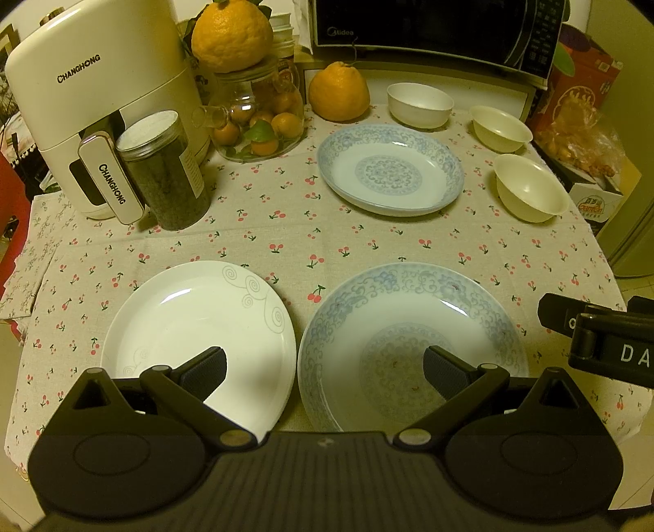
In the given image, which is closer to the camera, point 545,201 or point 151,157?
point 151,157

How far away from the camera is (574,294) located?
0.842ft

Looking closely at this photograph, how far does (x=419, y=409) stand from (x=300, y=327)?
0.115 m

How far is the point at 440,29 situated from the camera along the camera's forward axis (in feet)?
1.074

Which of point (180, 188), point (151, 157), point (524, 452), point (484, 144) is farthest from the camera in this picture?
point (484, 144)

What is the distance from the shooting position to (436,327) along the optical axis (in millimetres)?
238

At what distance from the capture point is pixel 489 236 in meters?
0.301

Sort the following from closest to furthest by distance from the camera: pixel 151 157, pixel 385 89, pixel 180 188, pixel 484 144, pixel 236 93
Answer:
pixel 151 157, pixel 180 188, pixel 236 93, pixel 484 144, pixel 385 89

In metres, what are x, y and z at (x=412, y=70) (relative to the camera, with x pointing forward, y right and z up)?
(0.436, 0.158, 0.372)

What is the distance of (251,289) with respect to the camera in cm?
24.3

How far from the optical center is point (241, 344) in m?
0.232

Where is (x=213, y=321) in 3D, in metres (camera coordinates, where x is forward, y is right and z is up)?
(0.244, -0.094, -0.037)

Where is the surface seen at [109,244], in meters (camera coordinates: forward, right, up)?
(0.309, -0.270, 0.041)

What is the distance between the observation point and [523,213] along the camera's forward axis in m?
0.297

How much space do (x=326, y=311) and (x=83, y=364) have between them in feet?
0.823

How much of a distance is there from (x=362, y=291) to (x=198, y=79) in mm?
404

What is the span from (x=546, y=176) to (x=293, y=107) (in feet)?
1.190

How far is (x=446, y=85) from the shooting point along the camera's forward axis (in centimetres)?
45.5

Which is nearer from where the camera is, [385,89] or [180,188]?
[180,188]

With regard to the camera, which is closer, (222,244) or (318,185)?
(222,244)

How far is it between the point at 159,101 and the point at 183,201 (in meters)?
0.123

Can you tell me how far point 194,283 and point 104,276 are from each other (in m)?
0.141

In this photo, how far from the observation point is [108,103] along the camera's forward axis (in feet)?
0.714
